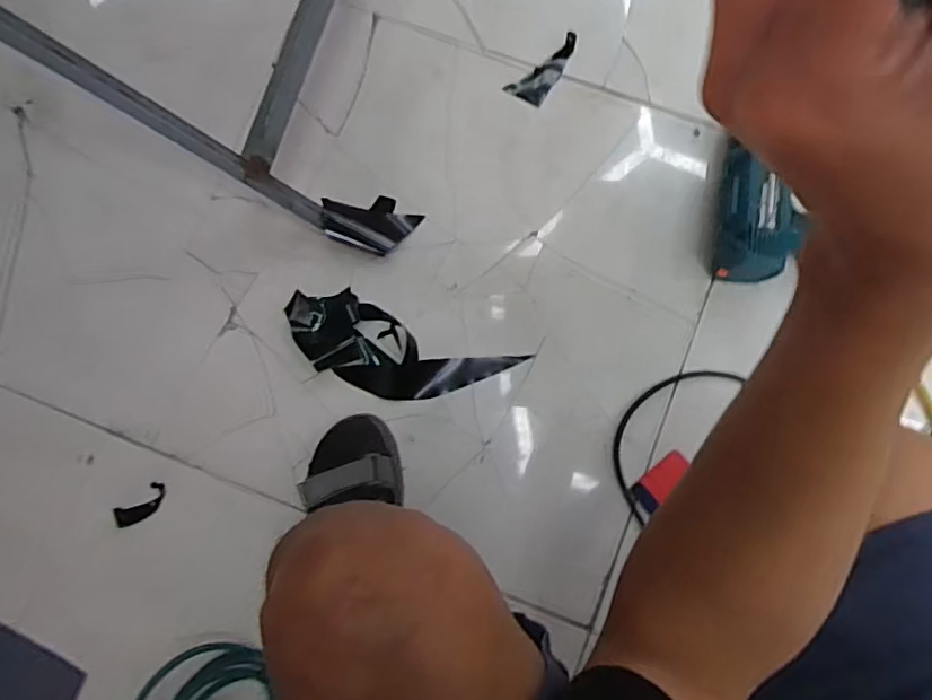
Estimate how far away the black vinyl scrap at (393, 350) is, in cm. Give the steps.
Opposite edges: (291, 295), (501, 372)
True size ≈ 25.9 cm
Apparent size = √((501 − 291)² + (372 − 295)²) = 224 px
Focal length ≈ 630 px
Distance = focal length × true size / apparent size = 630 × 25.9 / 224 = 72.8 cm
